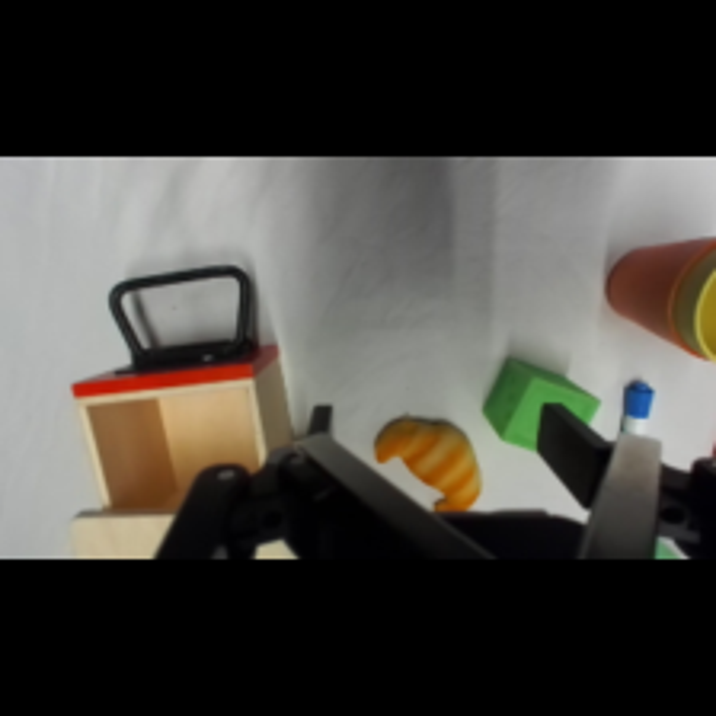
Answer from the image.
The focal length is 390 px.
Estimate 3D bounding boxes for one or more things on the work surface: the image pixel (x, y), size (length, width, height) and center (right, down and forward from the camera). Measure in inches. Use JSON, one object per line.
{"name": "toy croissant", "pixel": [439, 455], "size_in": [4.2, 2.7, 1.1], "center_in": [2.7, 3.7, 13.6]}
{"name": "blue capped marker", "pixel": [640, 397], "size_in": [1.8, 0.7, 0.6], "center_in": [9.7, 1.7, 13.4]}

